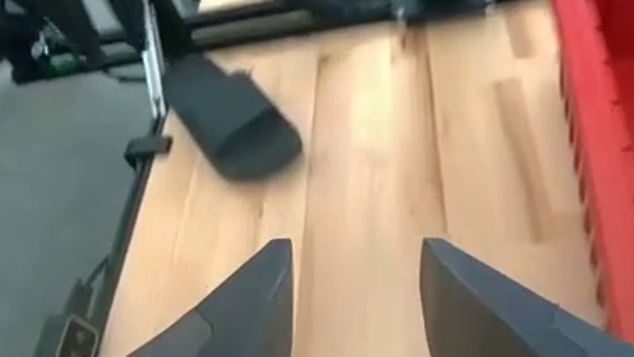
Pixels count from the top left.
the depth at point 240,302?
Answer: Approximately 7.7 cm
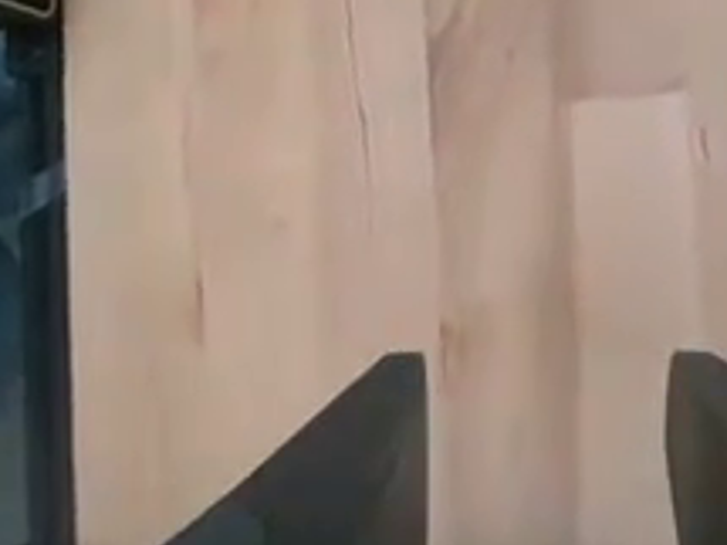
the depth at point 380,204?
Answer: Approximately 41.2 cm
